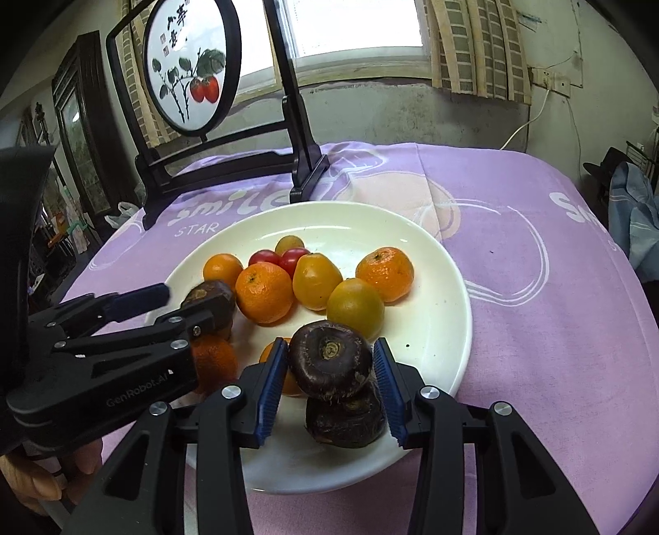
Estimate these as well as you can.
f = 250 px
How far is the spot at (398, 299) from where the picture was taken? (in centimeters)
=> 18.9
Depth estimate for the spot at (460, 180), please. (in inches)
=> 11.3
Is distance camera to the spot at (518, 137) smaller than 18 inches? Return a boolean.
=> false
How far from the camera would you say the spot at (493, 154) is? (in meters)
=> 0.333
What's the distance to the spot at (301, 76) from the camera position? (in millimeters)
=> 719
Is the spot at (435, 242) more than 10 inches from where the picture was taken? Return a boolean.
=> false
